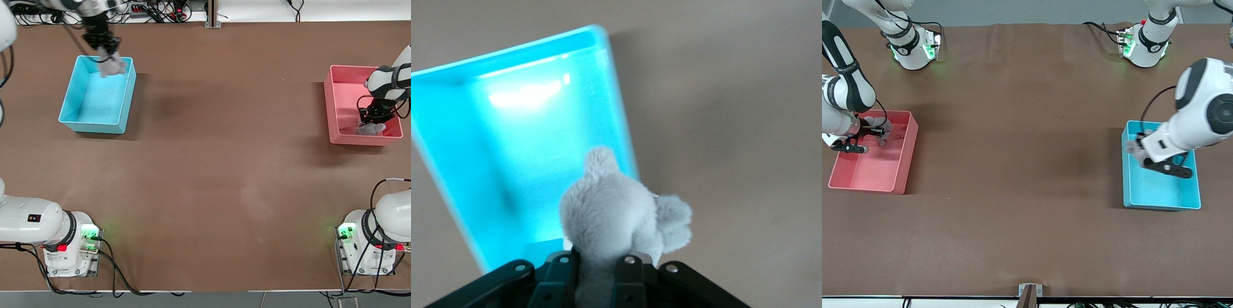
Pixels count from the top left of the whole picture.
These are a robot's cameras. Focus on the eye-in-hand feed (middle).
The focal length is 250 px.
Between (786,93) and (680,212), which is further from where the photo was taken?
(786,93)

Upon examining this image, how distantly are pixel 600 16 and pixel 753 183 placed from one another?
363mm

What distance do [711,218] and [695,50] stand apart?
28.6cm

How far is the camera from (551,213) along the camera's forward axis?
44.2 centimetres

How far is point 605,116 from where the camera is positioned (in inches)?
15.12

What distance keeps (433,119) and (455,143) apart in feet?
0.14

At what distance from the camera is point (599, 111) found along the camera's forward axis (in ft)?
1.25

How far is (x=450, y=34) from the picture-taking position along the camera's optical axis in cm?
34.3

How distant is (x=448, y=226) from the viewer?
17.67 inches

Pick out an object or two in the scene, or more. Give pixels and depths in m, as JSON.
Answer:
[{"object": "grey plush toy", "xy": [616, 215], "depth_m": 0.153}]

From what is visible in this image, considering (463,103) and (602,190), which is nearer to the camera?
(602,190)

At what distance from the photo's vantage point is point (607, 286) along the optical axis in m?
0.13

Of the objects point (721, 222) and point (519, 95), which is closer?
point (519, 95)

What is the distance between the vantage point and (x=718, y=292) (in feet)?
0.32

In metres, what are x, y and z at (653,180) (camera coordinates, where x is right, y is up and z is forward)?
(0.058, -0.040, 0.422)

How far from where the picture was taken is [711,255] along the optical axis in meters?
0.48

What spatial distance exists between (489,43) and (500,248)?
0.32 m

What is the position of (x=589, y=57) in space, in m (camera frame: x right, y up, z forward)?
(-0.042, 0.142, 0.355)
